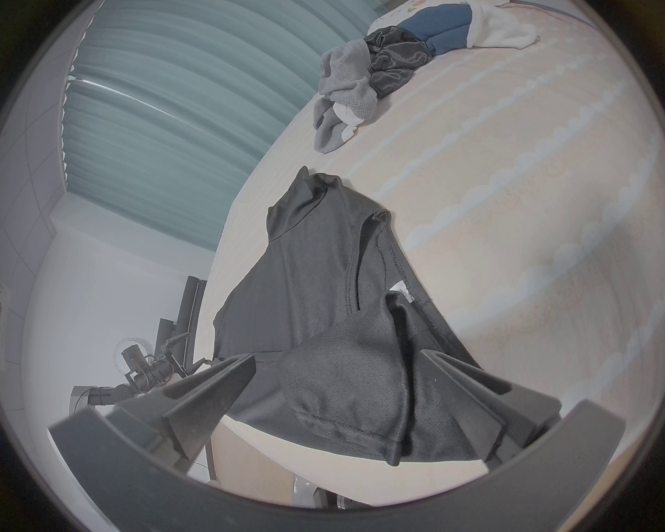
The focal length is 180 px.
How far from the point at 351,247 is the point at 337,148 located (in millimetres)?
232

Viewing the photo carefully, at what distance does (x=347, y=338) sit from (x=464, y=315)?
93 mm

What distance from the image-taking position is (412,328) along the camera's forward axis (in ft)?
0.384

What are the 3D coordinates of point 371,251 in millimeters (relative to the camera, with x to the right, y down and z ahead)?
(38, -14, 172)

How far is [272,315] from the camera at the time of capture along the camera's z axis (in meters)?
0.265

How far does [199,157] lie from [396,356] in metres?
1.805

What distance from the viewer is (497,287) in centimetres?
9.1

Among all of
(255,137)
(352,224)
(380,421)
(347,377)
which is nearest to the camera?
(380,421)

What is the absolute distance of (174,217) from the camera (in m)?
1.625

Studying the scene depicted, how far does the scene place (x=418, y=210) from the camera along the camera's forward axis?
0.498 ft

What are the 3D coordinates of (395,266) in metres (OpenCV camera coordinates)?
(0.054, 0.000, 0.150)

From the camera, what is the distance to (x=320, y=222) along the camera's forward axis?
24.3 centimetres

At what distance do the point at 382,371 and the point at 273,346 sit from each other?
0.171 metres

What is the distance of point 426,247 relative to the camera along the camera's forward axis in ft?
0.450

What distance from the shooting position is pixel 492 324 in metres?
0.086

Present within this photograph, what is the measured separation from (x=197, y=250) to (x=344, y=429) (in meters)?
2.813

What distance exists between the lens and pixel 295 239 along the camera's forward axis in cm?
28.0

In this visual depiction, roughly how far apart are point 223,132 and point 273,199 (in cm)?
115.4

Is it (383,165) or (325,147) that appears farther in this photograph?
(325,147)

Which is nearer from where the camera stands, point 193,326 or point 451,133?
point 451,133

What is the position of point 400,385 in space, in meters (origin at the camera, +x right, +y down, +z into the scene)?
(0.049, 0.085, 0.109)

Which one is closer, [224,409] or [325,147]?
[224,409]

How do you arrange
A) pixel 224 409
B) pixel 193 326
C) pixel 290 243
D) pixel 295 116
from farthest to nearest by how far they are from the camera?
pixel 193 326 → pixel 295 116 → pixel 290 243 → pixel 224 409
